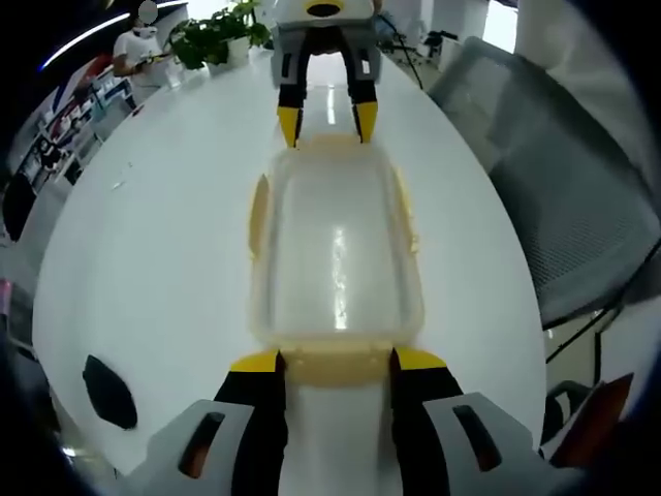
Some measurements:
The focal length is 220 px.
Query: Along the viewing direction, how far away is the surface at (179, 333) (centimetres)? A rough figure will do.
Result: approx. 14 centimetres
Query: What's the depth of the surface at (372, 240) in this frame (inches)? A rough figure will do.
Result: approx. 6 inches
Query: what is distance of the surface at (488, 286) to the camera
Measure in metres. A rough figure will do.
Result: approx. 0.15 metres
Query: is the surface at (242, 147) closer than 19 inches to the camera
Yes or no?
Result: yes
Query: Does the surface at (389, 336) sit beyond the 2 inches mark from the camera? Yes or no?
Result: yes
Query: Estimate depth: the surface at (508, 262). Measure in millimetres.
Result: approx. 162 millimetres
